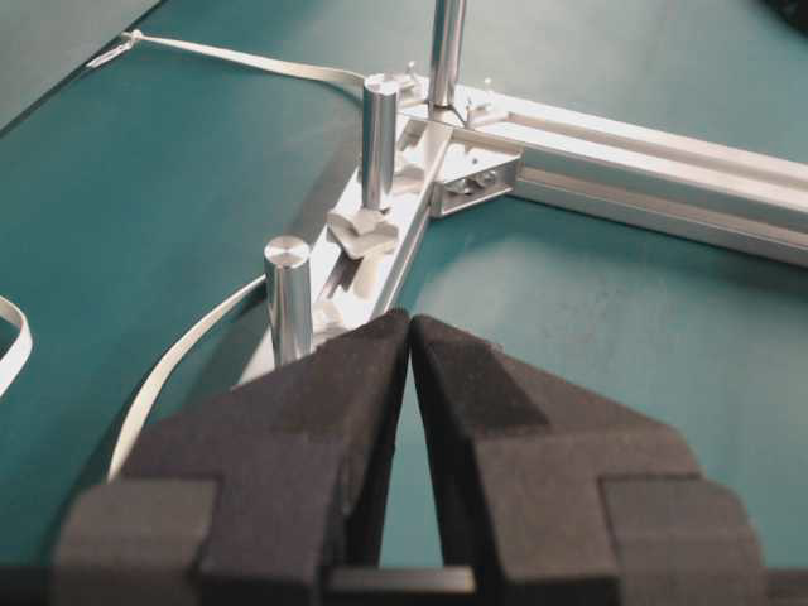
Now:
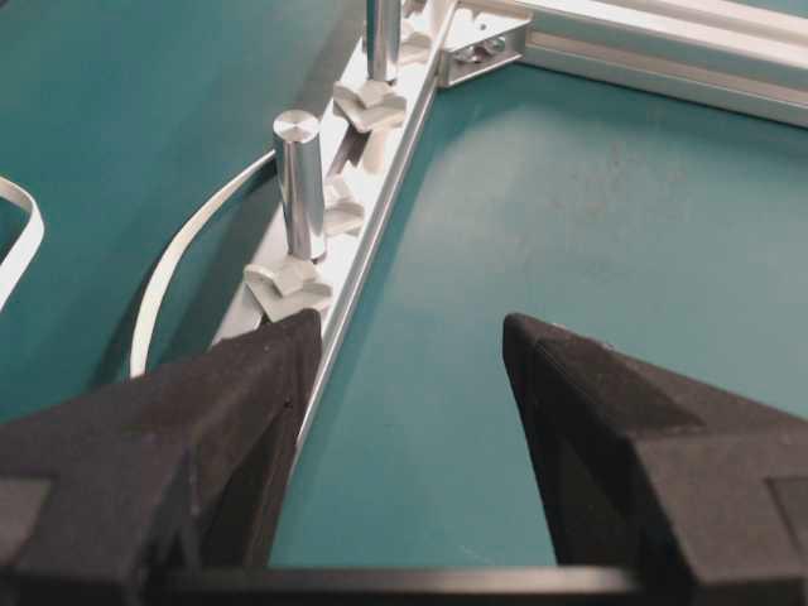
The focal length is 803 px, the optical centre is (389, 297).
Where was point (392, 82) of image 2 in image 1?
[384, 211]
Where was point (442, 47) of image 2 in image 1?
[435, 179]
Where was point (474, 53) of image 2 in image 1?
[466, 185]
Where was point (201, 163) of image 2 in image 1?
[193, 284]
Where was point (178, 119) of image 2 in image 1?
[174, 241]
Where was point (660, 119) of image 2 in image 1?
[649, 253]
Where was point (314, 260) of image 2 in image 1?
hidden
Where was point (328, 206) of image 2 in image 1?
[317, 329]
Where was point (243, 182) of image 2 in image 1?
[232, 305]
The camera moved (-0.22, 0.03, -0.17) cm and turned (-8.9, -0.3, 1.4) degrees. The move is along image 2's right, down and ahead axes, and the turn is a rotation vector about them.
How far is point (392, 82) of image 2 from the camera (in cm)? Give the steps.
In image 1: (384, 211)
Lens distortion: small
Without the rotation = (384, 211) rotated by (8.9, 0.3, -1.4) degrees = (384, 82)
Disparity in x = 384 - 392 = -8 px, too small to triangulate
Depth by eye: about 26.6 cm
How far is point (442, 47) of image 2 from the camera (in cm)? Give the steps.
In image 1: (435, 179)
Lens distortion: small
Without the rotation = (435, 179) rotated by (8.9, 0.3, -1.4) degrees = (436, 46)
Disparity in x = 436 - 442 = -6 px, too small to triangulate
Depth by eye: about 28.7 cm
